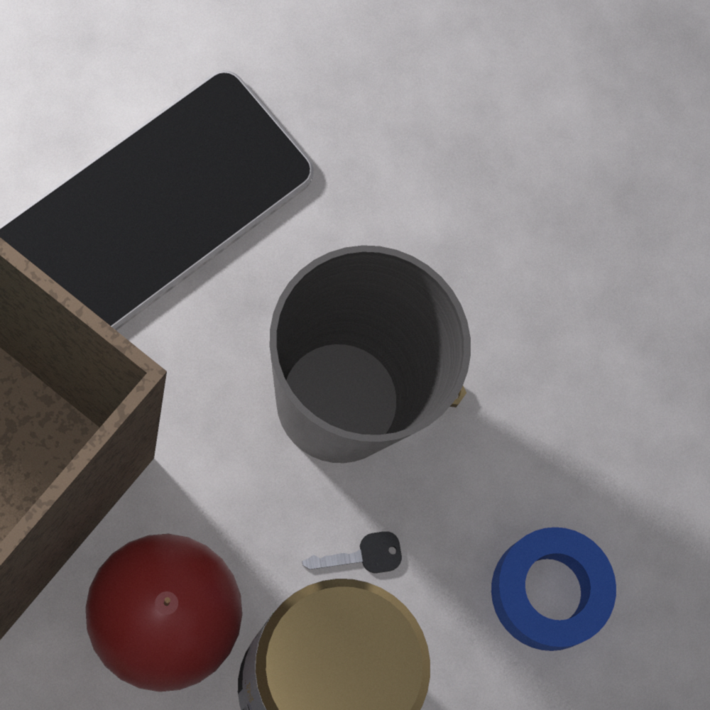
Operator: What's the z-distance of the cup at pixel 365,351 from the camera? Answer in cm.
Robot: 92.1
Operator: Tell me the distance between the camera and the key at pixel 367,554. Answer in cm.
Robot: 89.6
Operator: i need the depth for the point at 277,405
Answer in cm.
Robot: 88.3
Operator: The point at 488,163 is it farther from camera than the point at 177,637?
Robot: yes
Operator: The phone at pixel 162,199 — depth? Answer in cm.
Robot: 92.3
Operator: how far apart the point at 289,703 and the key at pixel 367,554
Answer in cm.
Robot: 14.2
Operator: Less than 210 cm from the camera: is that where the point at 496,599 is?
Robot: yes
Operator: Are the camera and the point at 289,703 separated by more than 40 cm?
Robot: yes
